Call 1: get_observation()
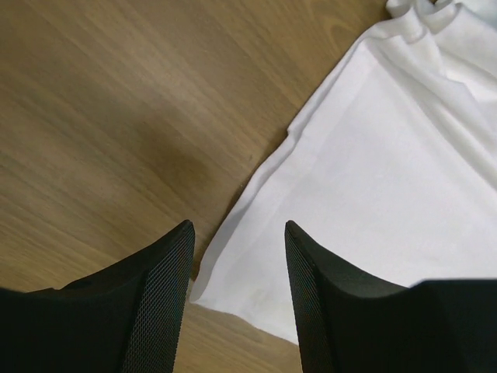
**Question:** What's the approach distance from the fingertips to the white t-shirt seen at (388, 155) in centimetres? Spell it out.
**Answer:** Nine centimetres

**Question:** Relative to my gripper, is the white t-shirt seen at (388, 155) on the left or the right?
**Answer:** Right

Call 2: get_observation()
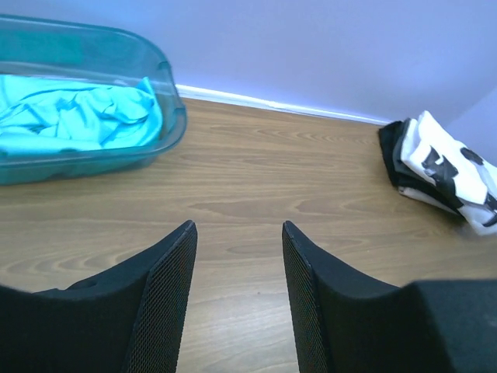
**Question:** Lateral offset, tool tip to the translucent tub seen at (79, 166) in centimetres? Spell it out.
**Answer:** Twenty-one centimetres left

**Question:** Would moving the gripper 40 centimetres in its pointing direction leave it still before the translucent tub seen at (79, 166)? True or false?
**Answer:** False

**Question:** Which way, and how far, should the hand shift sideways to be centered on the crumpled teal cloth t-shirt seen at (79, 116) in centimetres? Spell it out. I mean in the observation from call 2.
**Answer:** Twenty-four centimetres left

